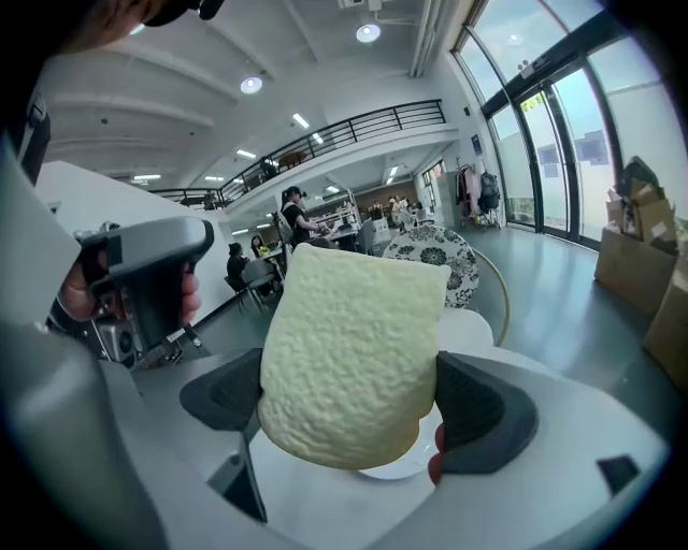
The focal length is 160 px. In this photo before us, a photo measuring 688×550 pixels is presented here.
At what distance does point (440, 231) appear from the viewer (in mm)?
580

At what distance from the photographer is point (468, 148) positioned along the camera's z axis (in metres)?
2.78

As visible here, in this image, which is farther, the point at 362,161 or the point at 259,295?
the point at 362,161

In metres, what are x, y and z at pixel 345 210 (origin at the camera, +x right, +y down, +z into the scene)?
(0.013, -1.824, 4.499)

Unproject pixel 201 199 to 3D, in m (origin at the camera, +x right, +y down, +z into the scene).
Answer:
(-5.322, -2.745, 4.537)

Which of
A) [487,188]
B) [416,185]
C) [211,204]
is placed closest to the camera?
[487,188]

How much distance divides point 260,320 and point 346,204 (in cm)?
367.9

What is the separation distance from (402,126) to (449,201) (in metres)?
2.48

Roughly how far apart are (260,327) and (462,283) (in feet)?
7.42

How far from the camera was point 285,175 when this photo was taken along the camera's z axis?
4.12 metres

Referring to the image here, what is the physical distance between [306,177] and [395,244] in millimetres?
4488

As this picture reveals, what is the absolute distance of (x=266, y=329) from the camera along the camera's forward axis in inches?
75.18

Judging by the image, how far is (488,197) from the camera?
2.28 meters

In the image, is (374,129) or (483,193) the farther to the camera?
(374,129)

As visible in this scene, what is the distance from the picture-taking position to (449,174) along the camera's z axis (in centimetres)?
368.3

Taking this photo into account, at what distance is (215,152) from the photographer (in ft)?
13.72

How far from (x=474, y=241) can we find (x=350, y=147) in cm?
364.0

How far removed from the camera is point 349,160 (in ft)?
12.36

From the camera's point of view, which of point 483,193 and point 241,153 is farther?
point 241,153

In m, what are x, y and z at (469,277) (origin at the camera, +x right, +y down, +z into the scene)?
(0.468, 0.017, 0.525)

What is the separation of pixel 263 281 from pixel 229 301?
1894mm

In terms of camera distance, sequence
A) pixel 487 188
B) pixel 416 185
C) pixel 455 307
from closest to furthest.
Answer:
pixel 455 307
pixel 487 188
pixel 416 185

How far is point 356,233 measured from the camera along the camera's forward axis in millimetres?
1953
